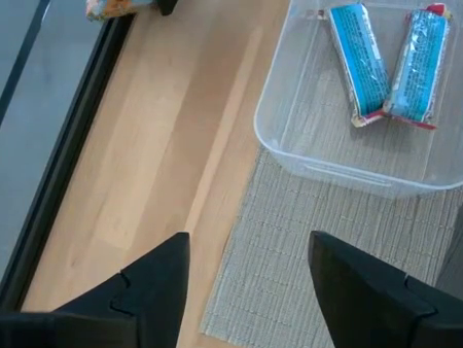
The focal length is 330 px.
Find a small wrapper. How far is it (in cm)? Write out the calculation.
Pixel: (355, 42)
Opposite edges: (344, 68), (380, 57)
Span in pixels = sqrt((380 - 344)^2 + (68 - 57)^2) = 38 px
Real span: about 3.2 cm
Depth = focal length * real span / span in pixels = 330 * 3.2 / 38 = 27.8 cm
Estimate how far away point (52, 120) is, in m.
1.386
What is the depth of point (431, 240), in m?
0.260
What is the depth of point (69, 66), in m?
1.418
